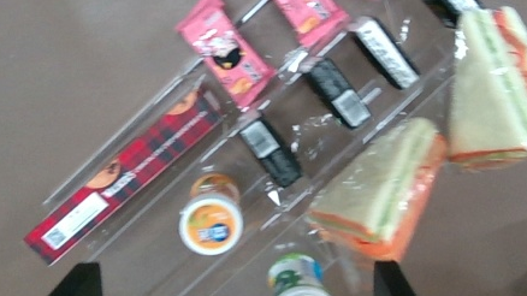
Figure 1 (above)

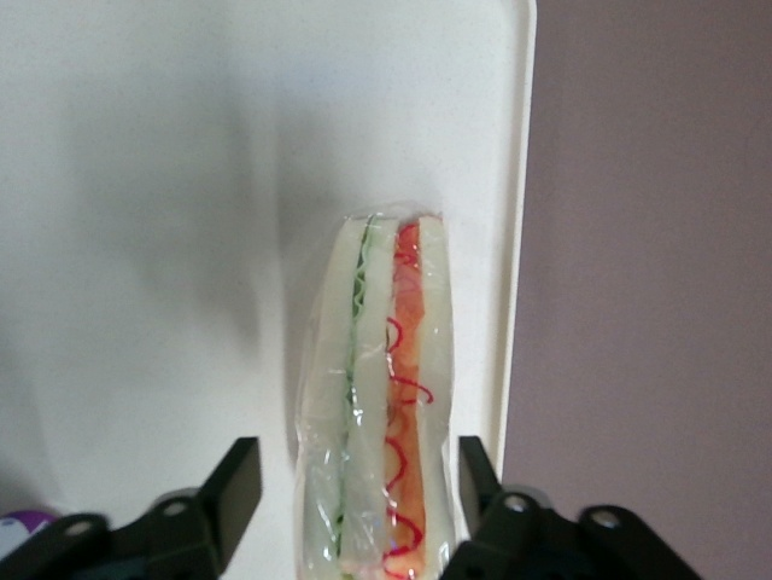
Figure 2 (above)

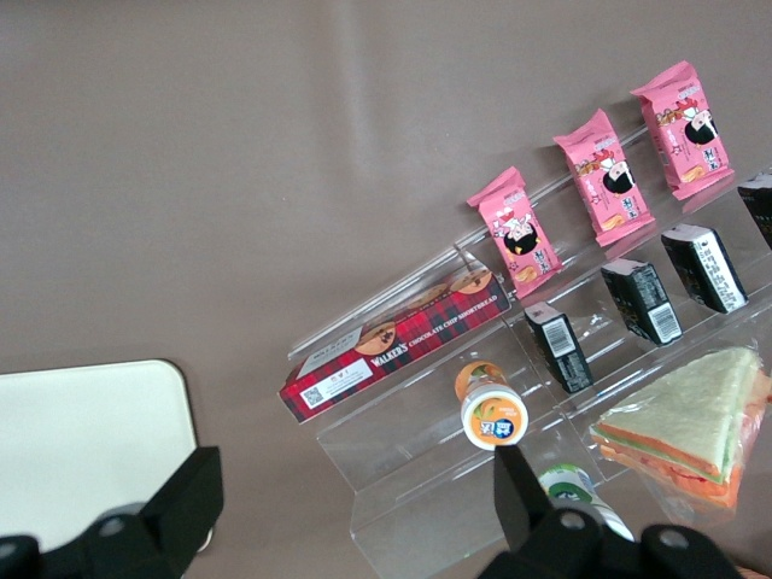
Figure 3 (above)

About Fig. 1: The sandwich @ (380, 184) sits 9.4 in from the gripper's fingertips.
